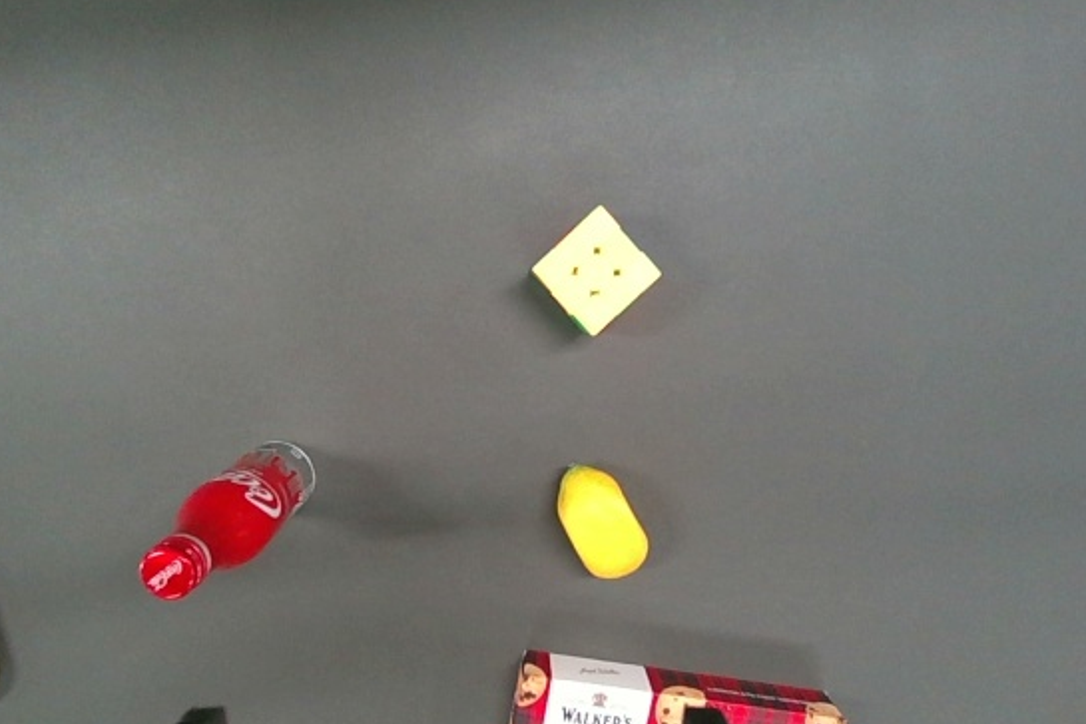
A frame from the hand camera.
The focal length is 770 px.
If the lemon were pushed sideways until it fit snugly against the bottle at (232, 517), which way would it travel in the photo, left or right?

left

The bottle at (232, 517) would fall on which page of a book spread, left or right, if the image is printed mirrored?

right

